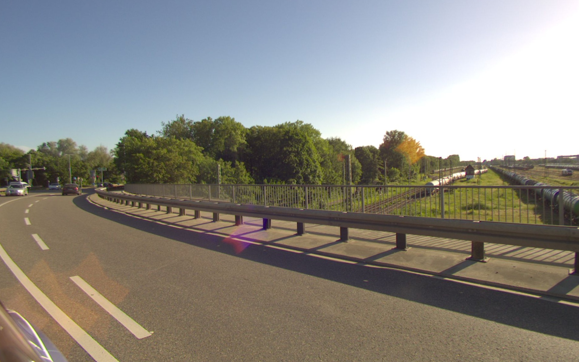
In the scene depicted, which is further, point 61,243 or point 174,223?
point 174,223

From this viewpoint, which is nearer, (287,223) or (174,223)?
(287,223)

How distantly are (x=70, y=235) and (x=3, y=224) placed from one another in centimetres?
513

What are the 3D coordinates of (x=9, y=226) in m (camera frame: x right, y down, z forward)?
(-9.93, 1.58, 11.49)

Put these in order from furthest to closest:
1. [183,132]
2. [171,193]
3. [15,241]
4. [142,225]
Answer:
[183,132] → [171,193] → [142,225] → [15,241]

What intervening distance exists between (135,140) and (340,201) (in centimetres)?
6152

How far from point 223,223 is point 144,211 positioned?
6.78 metres

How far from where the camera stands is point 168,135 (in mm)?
78844

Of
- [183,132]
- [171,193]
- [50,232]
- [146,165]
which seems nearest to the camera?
[50,232]

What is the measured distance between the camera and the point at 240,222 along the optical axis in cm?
981

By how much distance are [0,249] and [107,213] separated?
9.38 meters

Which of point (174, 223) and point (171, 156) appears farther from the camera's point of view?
point (171, 156)

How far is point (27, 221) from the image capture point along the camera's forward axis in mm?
13258

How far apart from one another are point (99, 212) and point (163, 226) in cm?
848

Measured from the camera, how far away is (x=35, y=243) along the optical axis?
8.19 m

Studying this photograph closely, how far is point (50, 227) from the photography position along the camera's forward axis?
36.9 feet

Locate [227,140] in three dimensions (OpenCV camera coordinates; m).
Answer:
(-14.82, -9.43, 76.85)

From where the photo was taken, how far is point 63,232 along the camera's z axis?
395 inches

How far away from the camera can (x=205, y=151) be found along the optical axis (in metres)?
77.9

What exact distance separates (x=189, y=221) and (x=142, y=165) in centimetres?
5131

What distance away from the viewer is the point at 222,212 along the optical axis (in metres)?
9.86

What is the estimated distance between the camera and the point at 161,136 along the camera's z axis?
256 feet

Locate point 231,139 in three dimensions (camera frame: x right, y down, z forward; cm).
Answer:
(-1397, -970, 7729)
